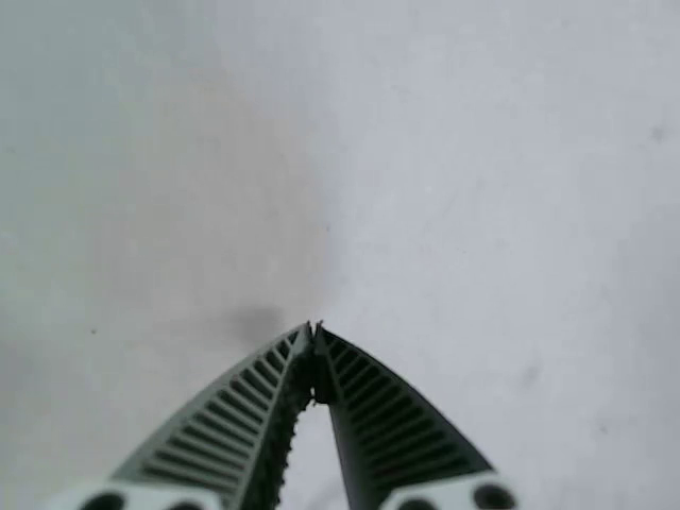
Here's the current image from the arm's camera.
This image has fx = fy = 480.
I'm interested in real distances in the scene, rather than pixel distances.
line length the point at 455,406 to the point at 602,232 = 6 cm.
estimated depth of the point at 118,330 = 13 cm.
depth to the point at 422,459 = 8 cm.
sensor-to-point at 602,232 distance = 14 cm.
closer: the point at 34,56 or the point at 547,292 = The point at 34,56.
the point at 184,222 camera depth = 12 cm.
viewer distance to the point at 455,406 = 14 cm.
